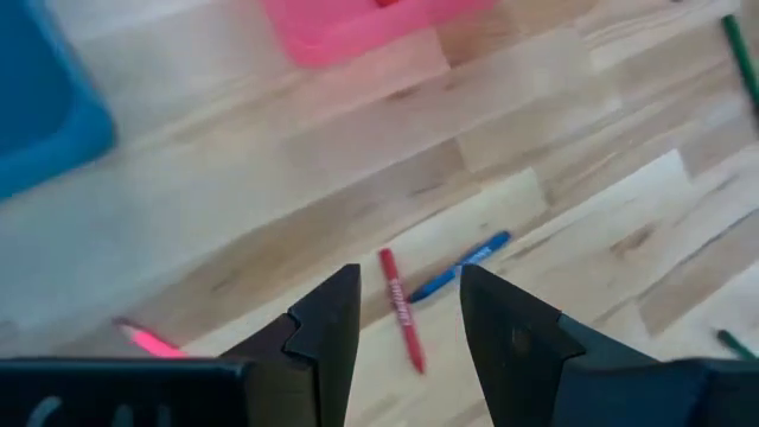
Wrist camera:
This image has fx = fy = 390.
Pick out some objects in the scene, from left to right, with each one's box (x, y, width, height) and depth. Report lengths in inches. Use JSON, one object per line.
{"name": "red crayon", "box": [380, 248, 45, 126], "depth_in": 10.1}
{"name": "blue crayon", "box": [408, 231, 103, 71], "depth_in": 11.0}

